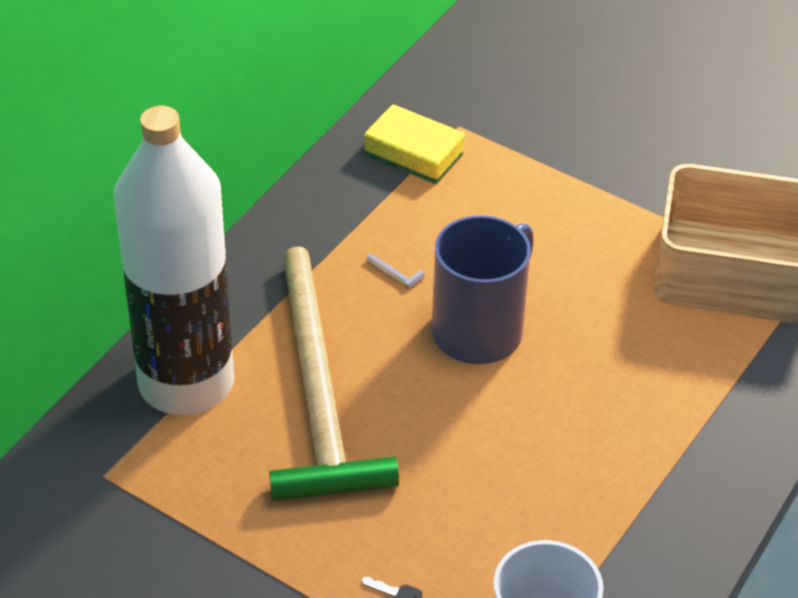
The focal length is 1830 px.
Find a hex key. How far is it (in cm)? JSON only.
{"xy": [395, 273], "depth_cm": 177.2}
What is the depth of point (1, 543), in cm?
155.1
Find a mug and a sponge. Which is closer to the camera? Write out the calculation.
Mug: pixel (481, 305), depth: about 164.5 cm
Sponge: pixel (414, 144), depth: about 187.2 cm
Comparison: 164.5 < 187.2
Closer: mug
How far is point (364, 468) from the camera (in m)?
1.579
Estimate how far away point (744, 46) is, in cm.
204.4
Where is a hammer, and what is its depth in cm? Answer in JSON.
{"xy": [321, 406], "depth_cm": 162.9}
